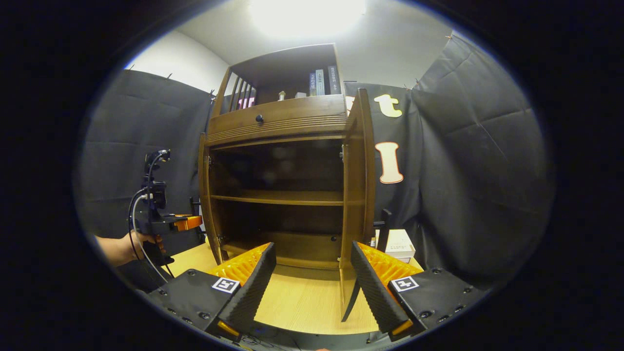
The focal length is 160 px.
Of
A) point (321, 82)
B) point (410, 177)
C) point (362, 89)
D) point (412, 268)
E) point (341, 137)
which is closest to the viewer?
point (412, 268)

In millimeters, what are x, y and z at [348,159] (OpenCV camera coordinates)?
(85, -54, 373)

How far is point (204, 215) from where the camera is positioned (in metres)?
0.51

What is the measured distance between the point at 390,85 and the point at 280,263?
1.72 m

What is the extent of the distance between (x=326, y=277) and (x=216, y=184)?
640 millimetres

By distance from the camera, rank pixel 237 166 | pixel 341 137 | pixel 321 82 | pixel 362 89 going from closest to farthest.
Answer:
pixel 362 89
pixel 341 137
pixel 321 82
pixel 237 166

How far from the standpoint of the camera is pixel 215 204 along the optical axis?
0.59m

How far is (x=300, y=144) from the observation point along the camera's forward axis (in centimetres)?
54.7

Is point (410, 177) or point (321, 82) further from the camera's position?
point (410, 177)

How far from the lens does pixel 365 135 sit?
0.16 meters

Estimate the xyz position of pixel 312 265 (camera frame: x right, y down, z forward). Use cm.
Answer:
(-0.4, 36.7, 50.6)

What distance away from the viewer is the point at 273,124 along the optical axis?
47.3 centimetres

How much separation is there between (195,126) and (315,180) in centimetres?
117.4

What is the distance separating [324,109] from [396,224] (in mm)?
981

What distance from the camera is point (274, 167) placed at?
893 millimetres

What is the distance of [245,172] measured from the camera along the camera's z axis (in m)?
0.84

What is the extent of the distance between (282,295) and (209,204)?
48.8cm

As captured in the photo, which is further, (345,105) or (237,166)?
(237,166)

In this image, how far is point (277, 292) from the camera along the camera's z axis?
1.338 ft

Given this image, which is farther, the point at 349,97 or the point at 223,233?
the point at 349,97

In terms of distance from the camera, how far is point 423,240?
29.70 inches

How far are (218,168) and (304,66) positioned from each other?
74.7cm

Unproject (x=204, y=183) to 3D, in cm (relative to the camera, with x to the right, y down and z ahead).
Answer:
(-43.6, 1.9, 52.1)
